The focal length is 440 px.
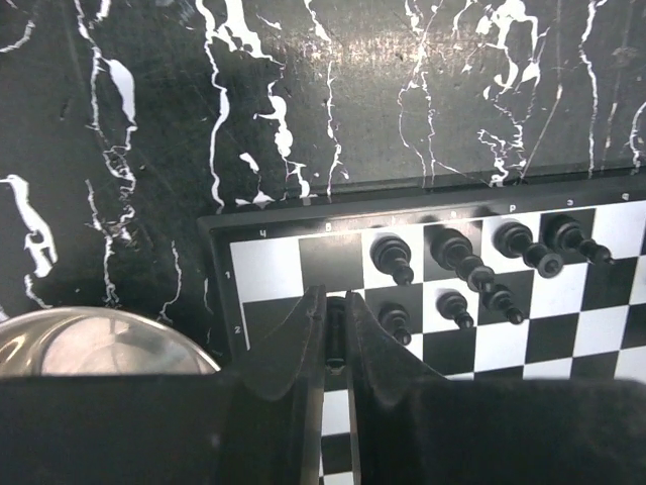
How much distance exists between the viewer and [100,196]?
21.7 cm

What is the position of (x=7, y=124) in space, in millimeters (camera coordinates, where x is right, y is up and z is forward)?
(-142, 53, 202)

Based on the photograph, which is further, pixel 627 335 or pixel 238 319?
pixel 627 335

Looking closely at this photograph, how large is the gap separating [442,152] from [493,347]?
116 mm

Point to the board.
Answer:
(270, 268)

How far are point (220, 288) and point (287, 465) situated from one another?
0.171 metres

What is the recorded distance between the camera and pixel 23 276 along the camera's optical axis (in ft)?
0.746

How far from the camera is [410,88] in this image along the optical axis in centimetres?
21.2

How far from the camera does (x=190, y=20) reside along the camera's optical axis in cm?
19.4

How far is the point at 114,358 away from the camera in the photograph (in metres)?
0.243

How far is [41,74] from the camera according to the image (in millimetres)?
196

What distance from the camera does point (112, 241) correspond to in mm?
225

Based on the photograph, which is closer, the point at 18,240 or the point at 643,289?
the point at 18,240

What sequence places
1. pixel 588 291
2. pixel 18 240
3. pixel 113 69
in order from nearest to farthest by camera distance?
pixel 113 69
pixel 18 240
pixel 588 291

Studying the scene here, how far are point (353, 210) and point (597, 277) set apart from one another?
0.480 ft

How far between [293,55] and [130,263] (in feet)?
0.434

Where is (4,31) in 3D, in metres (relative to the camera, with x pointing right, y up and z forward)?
(-0.135, 0.089, 0.190)

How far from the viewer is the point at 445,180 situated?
23.0 cm
